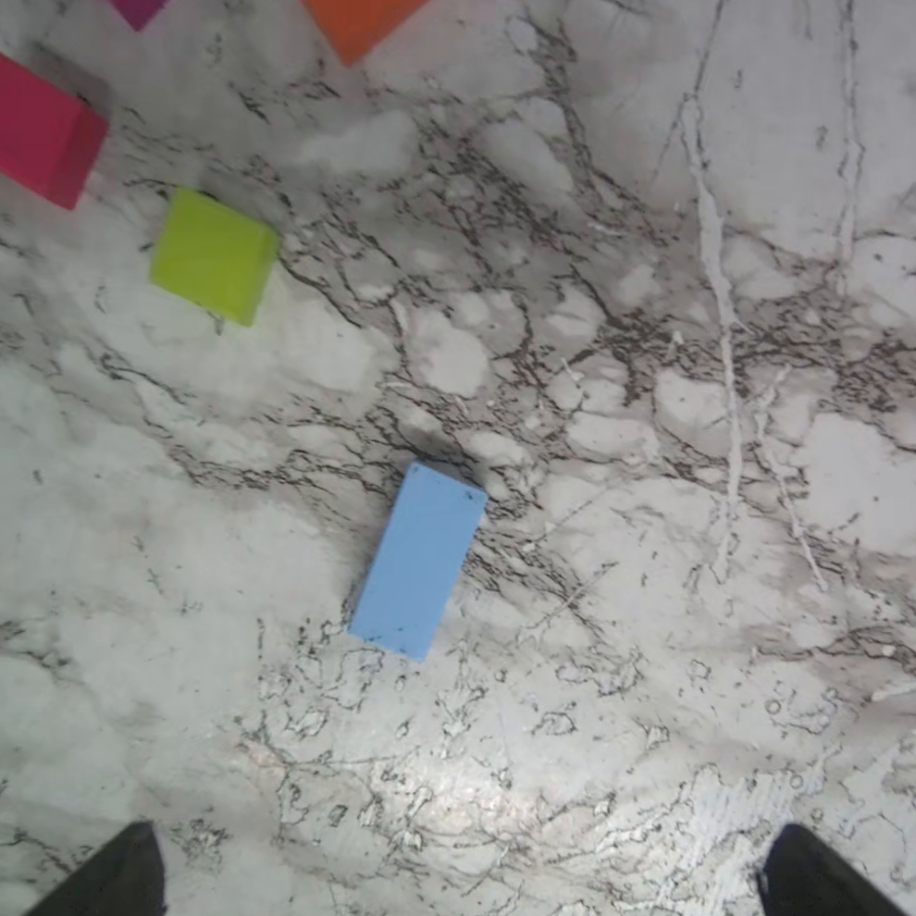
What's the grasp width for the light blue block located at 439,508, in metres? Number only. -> 0.029
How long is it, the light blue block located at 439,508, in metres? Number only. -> 0.060
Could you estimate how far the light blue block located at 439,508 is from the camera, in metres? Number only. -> 0.210
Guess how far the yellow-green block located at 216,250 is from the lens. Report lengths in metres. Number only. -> 0.196
